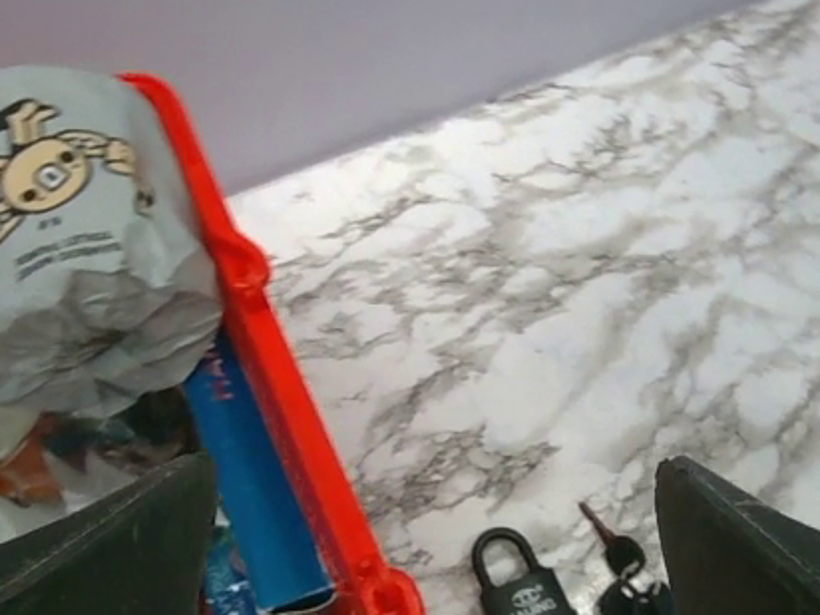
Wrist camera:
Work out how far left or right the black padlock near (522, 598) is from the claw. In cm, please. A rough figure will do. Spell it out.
right by four centimetres

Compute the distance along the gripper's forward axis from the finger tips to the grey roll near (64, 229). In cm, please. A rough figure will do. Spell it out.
sixteen centimetres

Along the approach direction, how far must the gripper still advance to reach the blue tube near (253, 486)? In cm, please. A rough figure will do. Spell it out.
eleven centimetres

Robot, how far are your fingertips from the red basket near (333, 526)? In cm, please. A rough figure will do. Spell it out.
sixteen centimetres

